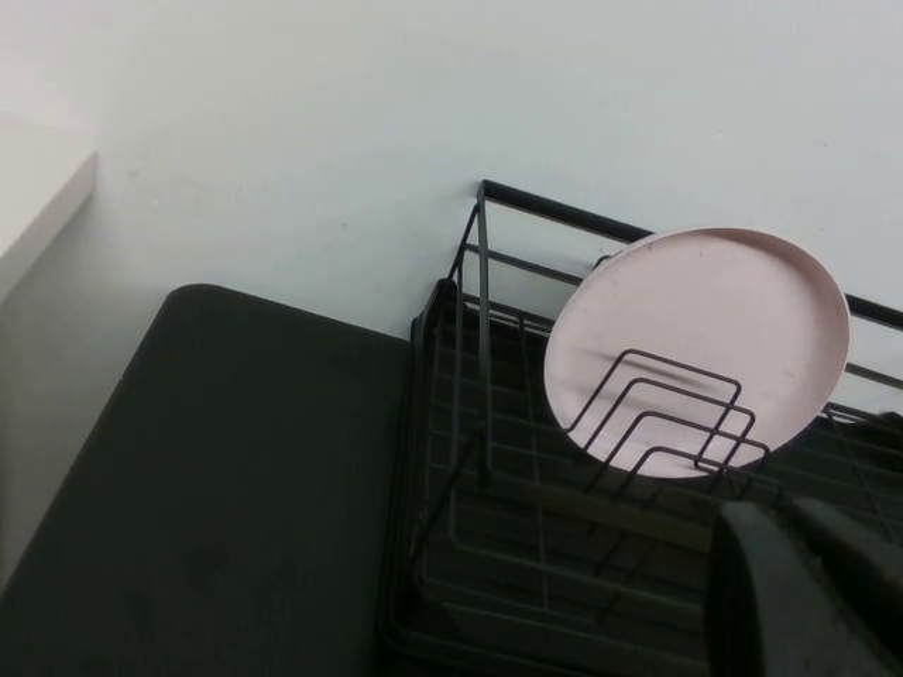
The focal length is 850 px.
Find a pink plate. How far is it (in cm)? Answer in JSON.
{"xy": [735, 303], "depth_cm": 58.1}
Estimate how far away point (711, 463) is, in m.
0.629
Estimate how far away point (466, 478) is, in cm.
57.8
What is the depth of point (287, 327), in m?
0.692
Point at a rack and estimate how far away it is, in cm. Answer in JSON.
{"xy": [541, 560], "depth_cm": 54.3}
